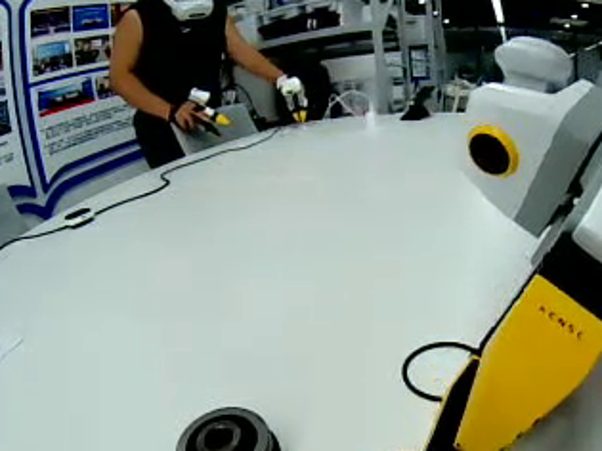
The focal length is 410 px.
**Question:** How far from the camera would you say the spot at [442, 117] is? Use millimetres. Leave out the unit.
**Answer:** 1263

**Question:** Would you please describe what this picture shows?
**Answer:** A large white table with a cable and a round black part on it, a white and yellow robot arm on the right, and a person in dark clothes holding devices with yellow tips on the far side.

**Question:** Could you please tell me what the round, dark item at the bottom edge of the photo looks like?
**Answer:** A black, ring-shaped part

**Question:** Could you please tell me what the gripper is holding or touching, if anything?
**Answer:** The gripper does not appear to be holding anything.

